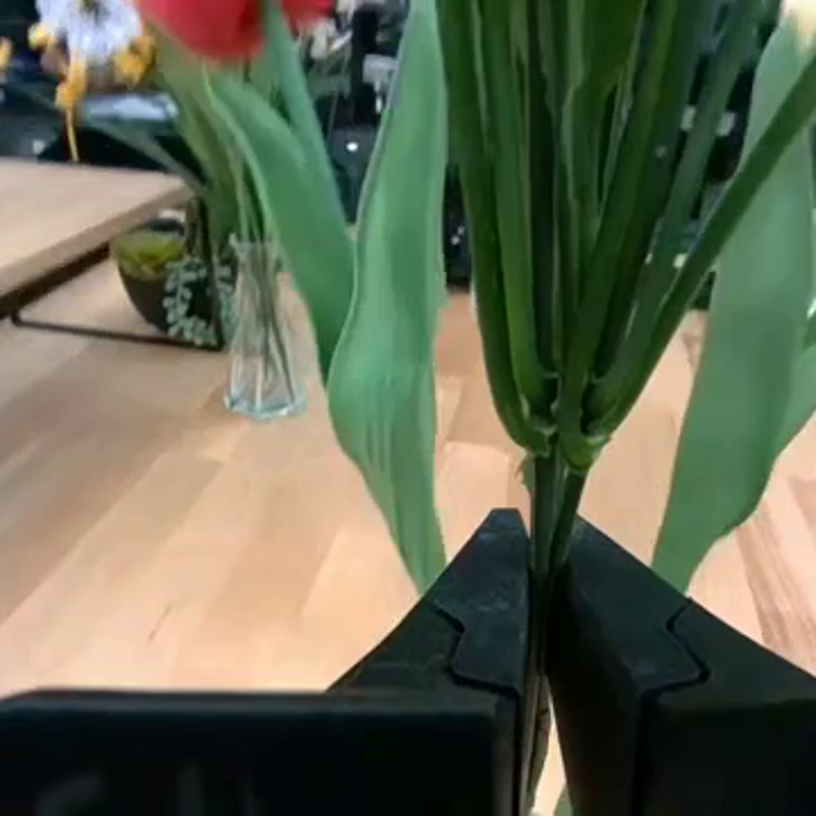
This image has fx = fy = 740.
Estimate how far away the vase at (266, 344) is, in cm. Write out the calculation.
True size ≈ 12.7 cm
Opposite edges: (266, 243), (266, 418)
Apparent size = 418 − 243 = 175 px
Distance = focal length × true size ÷ apparent size = 740 × 12.7 ÷ 175 = 53.7 cm
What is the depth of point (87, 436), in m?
0.511
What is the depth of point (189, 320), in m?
0.621
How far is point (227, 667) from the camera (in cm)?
34.5
